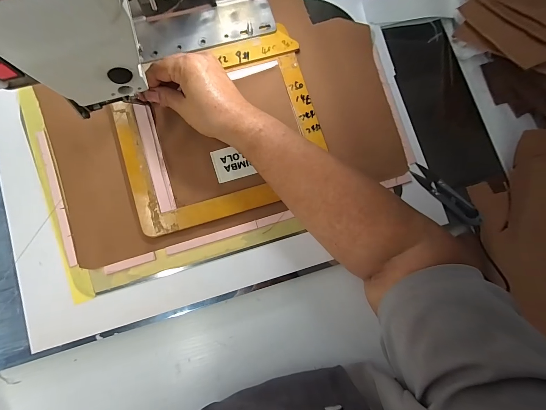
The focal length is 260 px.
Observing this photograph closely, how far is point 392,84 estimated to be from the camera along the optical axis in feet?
1.18

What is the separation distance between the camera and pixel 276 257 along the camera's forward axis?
31.3cm

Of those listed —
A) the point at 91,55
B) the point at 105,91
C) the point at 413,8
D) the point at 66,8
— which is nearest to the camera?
the point at 66,8

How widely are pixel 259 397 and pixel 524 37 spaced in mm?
478

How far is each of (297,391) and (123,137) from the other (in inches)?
13.06

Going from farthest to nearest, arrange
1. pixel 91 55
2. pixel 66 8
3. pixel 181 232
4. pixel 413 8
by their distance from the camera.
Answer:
1. pixel 413 8
2. pixel 181 232
3. pixel 91 55
4. pixel 66 8

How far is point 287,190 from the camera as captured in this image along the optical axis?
0.899ft

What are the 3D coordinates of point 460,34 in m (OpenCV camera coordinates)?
(0.258, -0.234, 0.378)

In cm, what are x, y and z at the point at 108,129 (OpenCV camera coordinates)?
(-20.2, -9.2, 31.8)

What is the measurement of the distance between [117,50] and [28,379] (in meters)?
0.37

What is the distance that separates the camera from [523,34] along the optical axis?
316mm

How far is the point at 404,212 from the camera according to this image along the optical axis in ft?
0.81

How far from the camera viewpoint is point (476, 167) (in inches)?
14.74

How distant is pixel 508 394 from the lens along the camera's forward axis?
0.512 feet

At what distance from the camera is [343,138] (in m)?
0.35

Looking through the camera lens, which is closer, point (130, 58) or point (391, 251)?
point (130, 58)

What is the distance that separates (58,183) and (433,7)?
1.752ft

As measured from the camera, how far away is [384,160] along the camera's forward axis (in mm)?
342

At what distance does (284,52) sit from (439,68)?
24.6 centimetres

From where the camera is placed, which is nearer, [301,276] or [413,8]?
[301,276]

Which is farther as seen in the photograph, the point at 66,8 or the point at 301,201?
the point at 301,201

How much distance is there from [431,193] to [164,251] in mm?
332

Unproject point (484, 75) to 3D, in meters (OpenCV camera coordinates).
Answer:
(0.302, -0.185, 0.394)
